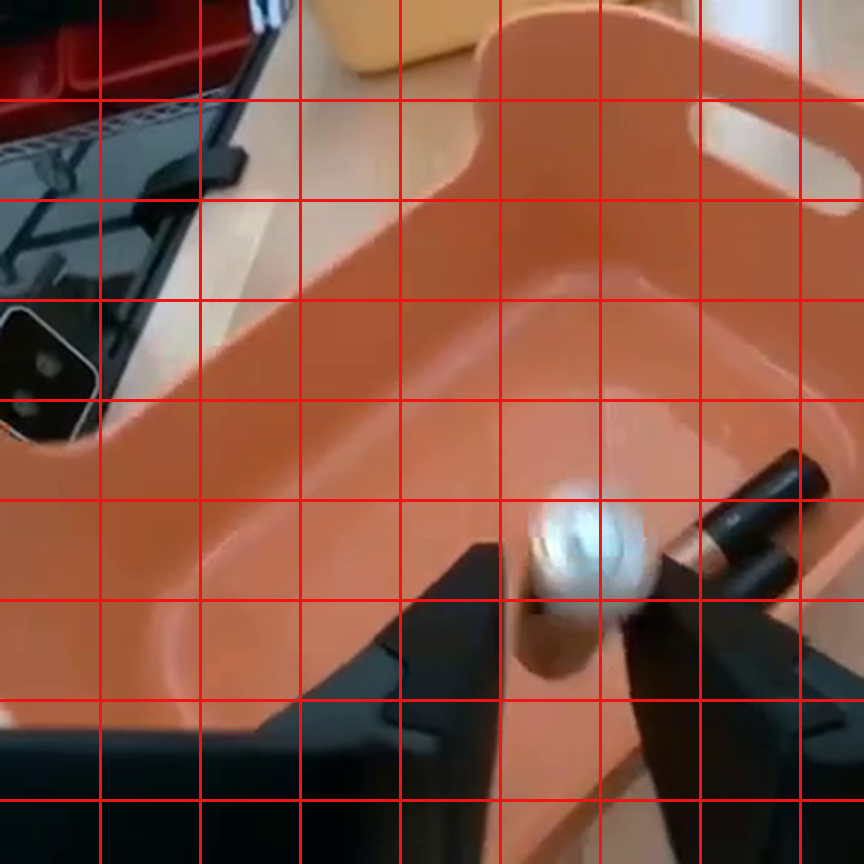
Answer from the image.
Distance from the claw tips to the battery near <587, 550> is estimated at twenty-seven millimetres.
